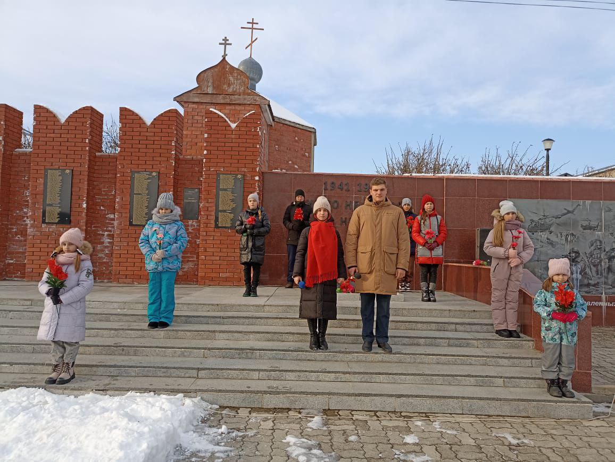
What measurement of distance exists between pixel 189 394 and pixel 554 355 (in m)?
3.59

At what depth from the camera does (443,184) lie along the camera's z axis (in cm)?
994

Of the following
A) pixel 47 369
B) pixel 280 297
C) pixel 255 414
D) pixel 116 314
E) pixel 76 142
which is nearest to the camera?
pixel 255 414

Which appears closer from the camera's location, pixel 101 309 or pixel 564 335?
pixel 564 335

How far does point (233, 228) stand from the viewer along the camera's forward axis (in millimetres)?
9312

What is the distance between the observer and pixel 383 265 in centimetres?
524

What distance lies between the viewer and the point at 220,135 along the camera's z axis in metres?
9.45

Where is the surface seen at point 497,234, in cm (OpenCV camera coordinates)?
(244, 4, 598)

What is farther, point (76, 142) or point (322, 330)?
point (76, 142)

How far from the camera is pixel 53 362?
15.4 ft

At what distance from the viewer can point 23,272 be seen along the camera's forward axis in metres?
9.88

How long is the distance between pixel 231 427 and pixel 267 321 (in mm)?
2286

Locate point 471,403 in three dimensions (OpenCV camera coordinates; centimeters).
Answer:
(156, 165, 445)

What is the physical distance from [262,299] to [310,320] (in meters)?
1.99

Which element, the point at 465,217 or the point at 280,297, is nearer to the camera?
the point at 280,297

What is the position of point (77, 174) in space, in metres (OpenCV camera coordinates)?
(-4.76, -1.16, 9.65)

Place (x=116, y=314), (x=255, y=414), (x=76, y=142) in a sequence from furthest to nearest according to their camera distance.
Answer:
(x=76, y=142), (x=116, y=314), (x=255, y=414)

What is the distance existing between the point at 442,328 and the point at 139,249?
6.21m

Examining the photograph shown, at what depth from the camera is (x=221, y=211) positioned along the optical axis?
934 cm

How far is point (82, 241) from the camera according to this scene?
496 centimetres

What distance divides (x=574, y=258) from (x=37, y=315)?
9.88m

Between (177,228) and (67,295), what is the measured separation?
181cm

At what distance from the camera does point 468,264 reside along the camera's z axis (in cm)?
867
